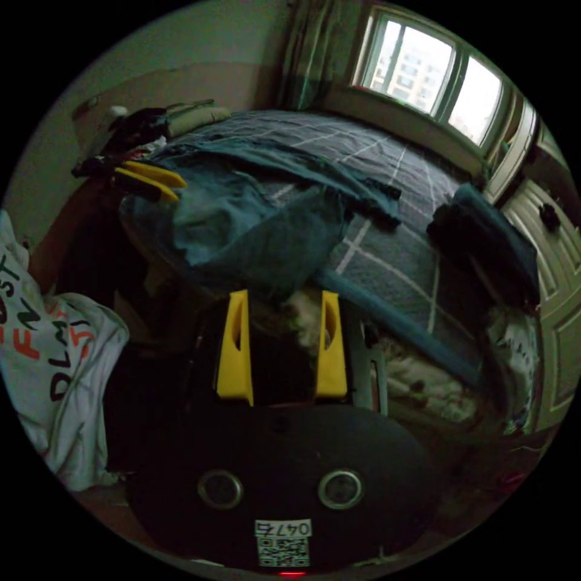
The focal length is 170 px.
**i need the depth for the point at (354, 272)
(A) 11.6 inches
(B) 3.7 inches
(C) 6.6 inches
(D) 20.6 inches**
A

**i need the depth for the point at (365, 242)
(A) 124.3 inches
(B) 28.1 inches
(C) 13.3 inches
(D) 59.1 inches**
C

**Find the distance between the point at (368, 243) and the point at (404, 257).
(A) 3.8 inches
(B) 2.7 inches**
A

**how far is it the point at (438, 340) to the point at (354, 272)
(A) 6.1 inches
(B) 4.3 inches
(C) 12.4 inches
(D) 8.7 inches**
D

**the depth at the point at (368, 243)?
(A) 13.3 inches
(B) 8.0 inches**
A

**What is the distance between the camera and the point at (404, 257)?
(A) 13.3 inches
(B) 24.4 inches**
A

**What's the range from the camera to the point at (376, 152)?
(A) 11.7 inches
(B) 18.5 inches
(C) 29.3 inches**
C

